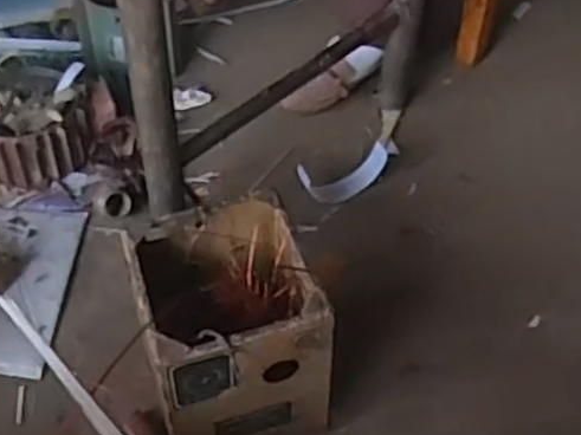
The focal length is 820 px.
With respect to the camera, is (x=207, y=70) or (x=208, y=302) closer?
(x=208, y=302)

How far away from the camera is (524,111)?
4.962 feet

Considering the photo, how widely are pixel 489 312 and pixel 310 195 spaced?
299 mm

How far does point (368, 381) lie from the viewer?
1093 millimetres

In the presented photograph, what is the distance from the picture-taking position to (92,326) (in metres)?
1.110

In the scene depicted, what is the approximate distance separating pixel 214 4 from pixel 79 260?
541 mm

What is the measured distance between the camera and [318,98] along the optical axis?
1.373 meters

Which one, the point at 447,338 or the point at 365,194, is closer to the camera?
the point at 447,338

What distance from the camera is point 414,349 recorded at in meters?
1.117

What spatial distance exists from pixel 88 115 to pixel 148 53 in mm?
436

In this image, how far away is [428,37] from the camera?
131.6 cm

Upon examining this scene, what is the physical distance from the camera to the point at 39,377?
104.3cm

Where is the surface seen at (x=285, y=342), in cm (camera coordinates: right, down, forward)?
(-0.6, 12.7, 84.0)

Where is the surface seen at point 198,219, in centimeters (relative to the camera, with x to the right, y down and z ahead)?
(-10.5, 0.2, 92.8)

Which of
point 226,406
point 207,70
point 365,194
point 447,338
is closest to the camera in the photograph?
point 226,406

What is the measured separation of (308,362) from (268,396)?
0.061 m

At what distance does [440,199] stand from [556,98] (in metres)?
0.380

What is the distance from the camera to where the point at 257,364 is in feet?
2.801

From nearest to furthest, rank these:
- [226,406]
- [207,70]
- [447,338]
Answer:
[226,406]
[447,338]
[207,70]

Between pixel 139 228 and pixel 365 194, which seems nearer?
pixel 139 228

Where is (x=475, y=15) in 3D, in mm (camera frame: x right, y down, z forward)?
(297, -329, 1407)

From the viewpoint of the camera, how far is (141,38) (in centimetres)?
85.1

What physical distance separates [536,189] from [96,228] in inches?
29.29
